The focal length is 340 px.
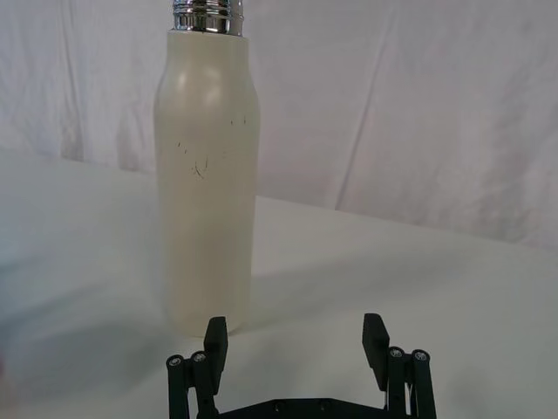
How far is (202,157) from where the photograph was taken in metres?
0.199

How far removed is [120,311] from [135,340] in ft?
0.127

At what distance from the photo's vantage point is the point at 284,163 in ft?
1.845

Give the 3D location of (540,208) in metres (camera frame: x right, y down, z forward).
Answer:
(0.368, -0.010, 0.483)

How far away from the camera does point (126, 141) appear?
647 mm

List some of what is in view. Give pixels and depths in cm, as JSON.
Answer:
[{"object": "thermos", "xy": [207, 175], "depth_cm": 20.3}]

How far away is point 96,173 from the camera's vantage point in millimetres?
584

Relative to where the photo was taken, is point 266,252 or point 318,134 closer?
point 266,252

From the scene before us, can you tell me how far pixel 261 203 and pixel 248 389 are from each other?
1.096 ft

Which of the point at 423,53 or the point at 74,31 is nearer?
the point at 423,53

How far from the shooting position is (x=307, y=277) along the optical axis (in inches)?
13.66

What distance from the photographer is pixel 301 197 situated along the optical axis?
1.878 ft

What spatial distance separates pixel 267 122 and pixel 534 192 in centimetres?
40.1

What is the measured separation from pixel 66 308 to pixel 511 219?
0.561 meters

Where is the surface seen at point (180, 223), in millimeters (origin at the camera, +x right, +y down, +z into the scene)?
(-65, 5, 218)

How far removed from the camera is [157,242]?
386 mm

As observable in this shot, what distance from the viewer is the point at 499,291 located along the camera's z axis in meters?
0.349

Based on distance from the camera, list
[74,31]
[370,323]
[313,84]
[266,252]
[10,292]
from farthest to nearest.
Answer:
[74,31], [313,84], [266,252], [10,292], [370,323]
